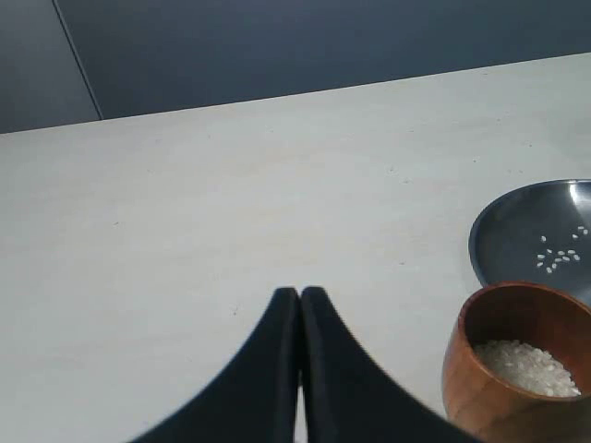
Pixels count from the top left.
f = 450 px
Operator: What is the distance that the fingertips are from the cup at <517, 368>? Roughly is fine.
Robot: Around 7 in
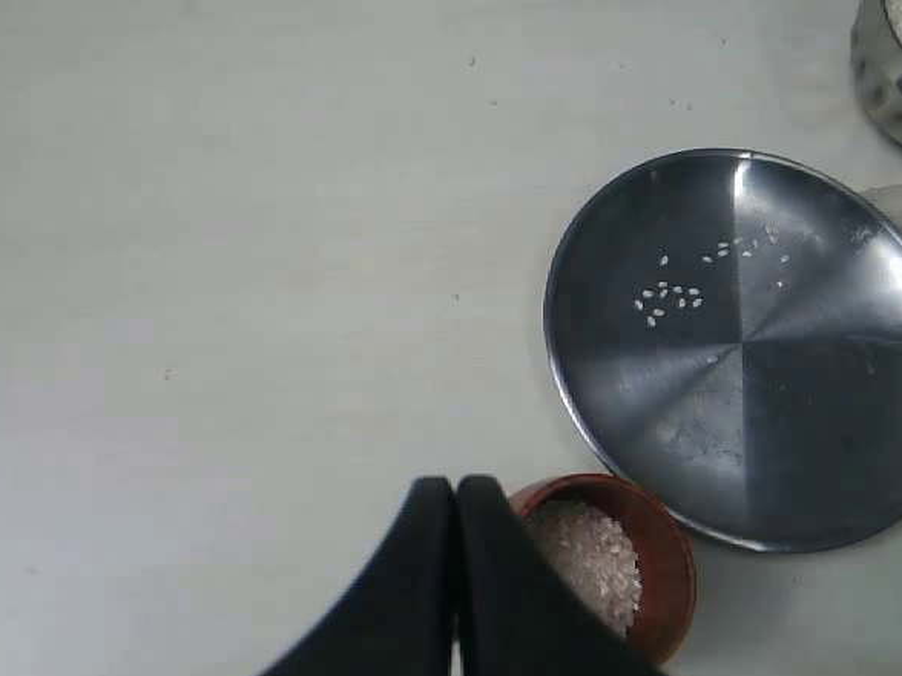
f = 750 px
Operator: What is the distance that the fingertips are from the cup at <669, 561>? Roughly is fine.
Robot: Around 7 in
